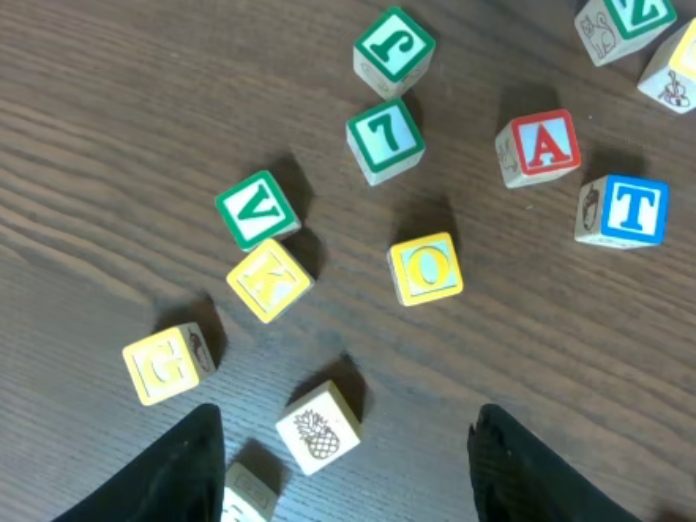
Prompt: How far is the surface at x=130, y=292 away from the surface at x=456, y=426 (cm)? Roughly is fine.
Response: Approx. 19cm.

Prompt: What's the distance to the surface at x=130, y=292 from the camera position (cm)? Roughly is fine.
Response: Approx. 28cm.

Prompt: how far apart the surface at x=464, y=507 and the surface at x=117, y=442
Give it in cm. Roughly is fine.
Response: Approx. 19cm.

